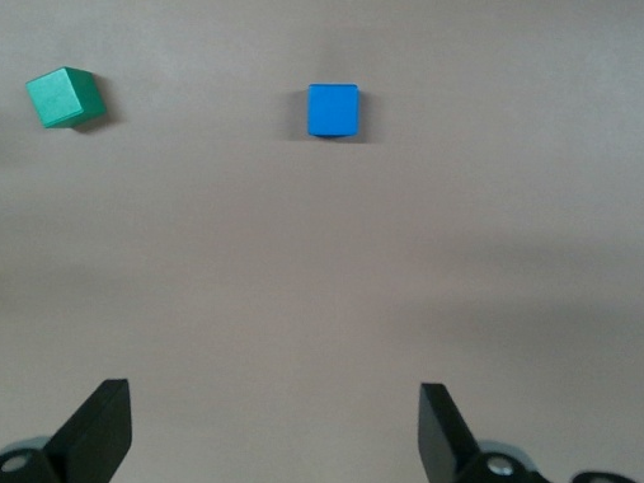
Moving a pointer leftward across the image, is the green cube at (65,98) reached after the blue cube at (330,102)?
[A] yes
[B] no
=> A
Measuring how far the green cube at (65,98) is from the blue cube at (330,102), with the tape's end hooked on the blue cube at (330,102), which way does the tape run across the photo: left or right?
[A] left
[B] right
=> A
